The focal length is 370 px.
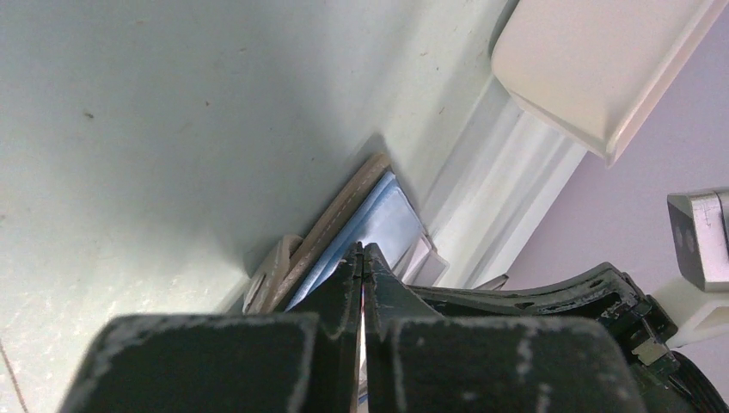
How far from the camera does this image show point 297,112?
9.9cm

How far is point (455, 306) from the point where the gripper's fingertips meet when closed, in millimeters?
80

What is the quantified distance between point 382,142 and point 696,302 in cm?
14.3

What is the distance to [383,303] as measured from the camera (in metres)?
0.087

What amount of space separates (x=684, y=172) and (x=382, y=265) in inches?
27.41

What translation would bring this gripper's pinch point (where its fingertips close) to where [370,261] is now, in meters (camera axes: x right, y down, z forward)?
(0.003, -0.001, -0.025)

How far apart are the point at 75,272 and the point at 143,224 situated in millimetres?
16

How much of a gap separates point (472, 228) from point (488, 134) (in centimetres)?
11.3

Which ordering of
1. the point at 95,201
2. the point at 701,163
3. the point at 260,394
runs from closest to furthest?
1. the point at 260,394
2. the point at 95,201
3. the point at 701,163

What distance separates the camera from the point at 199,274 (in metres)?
0.104

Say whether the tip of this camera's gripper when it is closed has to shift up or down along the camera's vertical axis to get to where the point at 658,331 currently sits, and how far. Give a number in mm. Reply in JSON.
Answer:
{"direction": "down", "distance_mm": 32}

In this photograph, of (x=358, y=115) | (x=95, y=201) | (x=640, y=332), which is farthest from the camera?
(x=640, y=332)

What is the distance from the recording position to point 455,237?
0.287 meters

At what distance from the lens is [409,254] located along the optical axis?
195 millimetres

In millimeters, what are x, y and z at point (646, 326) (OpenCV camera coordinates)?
(113, 49, 149)

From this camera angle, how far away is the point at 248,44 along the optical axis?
7.8 centimetres

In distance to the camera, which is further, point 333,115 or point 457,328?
point 333,115

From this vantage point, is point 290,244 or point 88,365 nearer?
point 88,365

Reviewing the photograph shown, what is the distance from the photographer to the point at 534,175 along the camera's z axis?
1.292ft

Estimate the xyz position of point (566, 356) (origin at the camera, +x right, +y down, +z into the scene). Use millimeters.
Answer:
(17, 13, 32)

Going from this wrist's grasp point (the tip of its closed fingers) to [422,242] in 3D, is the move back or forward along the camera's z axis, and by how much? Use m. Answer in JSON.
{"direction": "forward", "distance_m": 0.054}

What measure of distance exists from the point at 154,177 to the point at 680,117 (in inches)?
30.34

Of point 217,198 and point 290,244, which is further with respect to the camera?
point 290,244

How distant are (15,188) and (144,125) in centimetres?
2.3

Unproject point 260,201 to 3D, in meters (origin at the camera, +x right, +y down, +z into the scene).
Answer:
(-0.031, -0.001, 0.107)

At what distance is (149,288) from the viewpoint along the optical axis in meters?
0.093

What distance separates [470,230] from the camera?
314 millimetres
